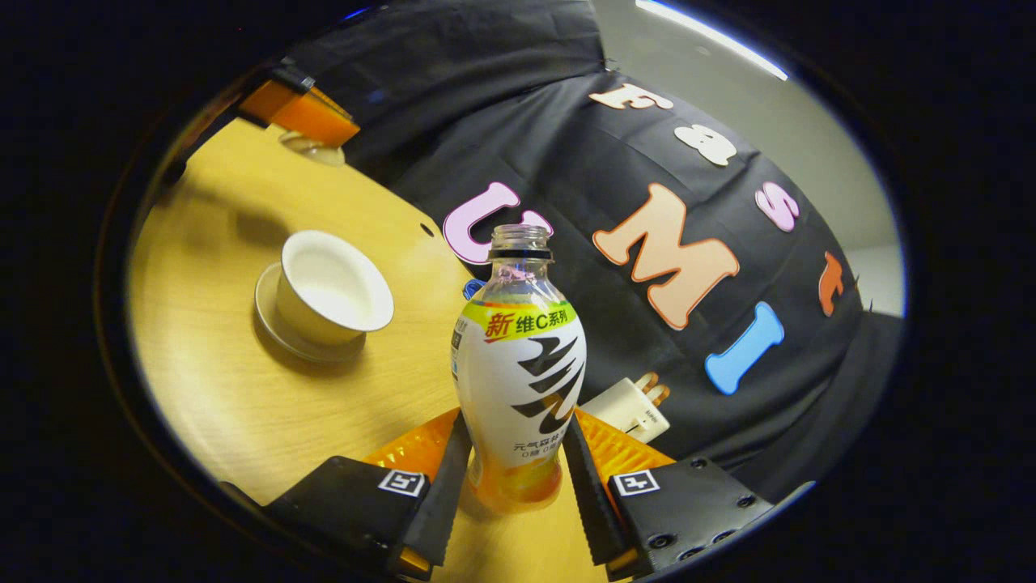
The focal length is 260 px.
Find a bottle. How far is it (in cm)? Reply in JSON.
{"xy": [520, 341], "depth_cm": 8.4}
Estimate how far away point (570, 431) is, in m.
0.110
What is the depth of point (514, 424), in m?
0.089
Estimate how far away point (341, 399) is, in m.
0.158
